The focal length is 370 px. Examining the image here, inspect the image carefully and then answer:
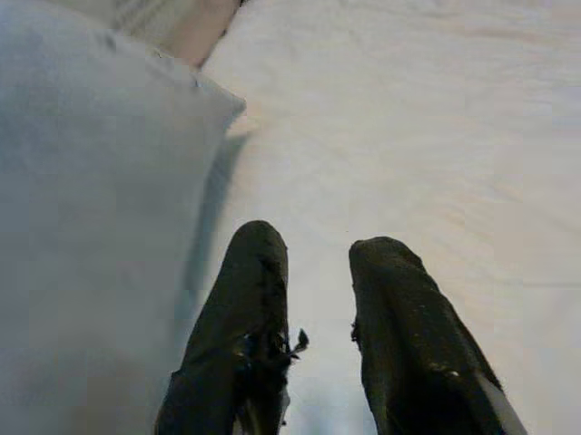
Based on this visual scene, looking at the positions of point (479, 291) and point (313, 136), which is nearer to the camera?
point (479, 291)

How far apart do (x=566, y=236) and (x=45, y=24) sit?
1.245 ft

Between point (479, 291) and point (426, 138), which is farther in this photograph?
point (426, 138)

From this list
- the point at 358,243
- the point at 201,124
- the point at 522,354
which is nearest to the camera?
the point at 358,243

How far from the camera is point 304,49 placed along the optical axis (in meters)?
0.61

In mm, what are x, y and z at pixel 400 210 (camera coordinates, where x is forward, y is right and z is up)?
(307, 93, 4)

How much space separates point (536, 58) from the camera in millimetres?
436

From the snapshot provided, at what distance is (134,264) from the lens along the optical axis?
0.775 ft

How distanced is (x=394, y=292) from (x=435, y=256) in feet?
0.71

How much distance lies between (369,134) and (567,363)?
10.33 inches

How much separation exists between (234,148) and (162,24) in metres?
0.34

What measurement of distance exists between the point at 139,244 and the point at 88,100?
100 mm

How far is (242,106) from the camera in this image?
15.07 inches

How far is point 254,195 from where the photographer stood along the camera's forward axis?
1.194 ft

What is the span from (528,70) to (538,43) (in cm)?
6.8

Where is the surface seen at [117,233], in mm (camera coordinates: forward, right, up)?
(232, -105, -11)

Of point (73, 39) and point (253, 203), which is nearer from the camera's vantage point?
point (73, 39)

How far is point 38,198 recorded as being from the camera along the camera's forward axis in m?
0.20

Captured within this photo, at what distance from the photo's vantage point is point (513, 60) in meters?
0.45

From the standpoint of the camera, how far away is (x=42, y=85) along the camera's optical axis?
0.748ft

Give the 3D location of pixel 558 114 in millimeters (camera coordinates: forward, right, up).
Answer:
(354, 258, 96)

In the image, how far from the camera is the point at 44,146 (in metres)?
0.22

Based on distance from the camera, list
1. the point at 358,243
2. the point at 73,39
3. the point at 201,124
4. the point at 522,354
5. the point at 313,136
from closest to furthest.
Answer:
1. the point at 358,243
2. the point at 522,354
3. the point at 73,39
4. the point at 201,124
5. the point at 313,136
